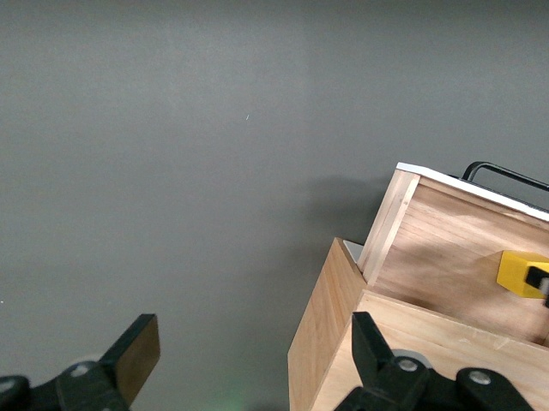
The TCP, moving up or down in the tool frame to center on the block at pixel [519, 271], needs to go 41 mm down.
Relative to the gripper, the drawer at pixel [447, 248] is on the right.
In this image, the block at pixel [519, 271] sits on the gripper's right.
